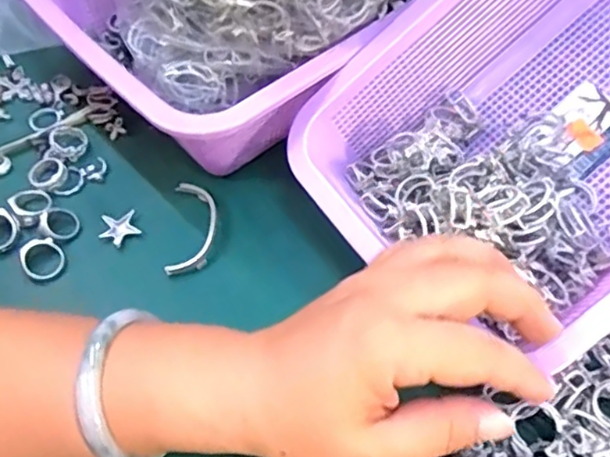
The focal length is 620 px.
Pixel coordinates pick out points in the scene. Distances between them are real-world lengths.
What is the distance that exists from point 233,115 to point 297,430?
17.1cm

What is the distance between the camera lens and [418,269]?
241mm

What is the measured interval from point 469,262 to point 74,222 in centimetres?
24.5

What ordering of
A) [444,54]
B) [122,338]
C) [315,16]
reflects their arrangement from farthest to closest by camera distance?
[444,54] > [315,16] > [122,338]

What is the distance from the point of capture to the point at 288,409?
0.732 feet

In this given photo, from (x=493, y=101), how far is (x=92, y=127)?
0.266 m

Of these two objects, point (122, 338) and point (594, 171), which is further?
point (594, 171)

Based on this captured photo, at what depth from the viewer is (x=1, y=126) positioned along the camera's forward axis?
0.424 metres

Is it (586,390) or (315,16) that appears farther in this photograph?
(315,16)

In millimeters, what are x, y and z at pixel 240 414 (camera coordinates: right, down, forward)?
(-24, 69, 230)

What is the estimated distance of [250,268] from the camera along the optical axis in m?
0.382

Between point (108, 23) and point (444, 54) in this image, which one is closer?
point (444, 54)

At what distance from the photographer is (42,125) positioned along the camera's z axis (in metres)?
0.423

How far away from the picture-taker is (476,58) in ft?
1.257

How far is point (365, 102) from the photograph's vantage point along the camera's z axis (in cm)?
36.4

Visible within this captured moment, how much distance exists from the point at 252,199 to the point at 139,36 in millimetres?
119

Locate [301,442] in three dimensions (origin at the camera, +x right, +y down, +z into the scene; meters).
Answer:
(-0.001, 0.077, 0.225)

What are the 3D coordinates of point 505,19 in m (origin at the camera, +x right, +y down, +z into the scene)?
(0.121, -0.126, 0.377)

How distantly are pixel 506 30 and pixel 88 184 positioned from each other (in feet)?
0.914

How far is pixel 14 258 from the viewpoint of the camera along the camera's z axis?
1.202 feet

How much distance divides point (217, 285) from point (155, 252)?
41mm

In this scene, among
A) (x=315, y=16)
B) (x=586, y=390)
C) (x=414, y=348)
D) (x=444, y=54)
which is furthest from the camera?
(x=444, y=54)

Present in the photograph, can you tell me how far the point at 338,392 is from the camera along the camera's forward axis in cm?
21.9
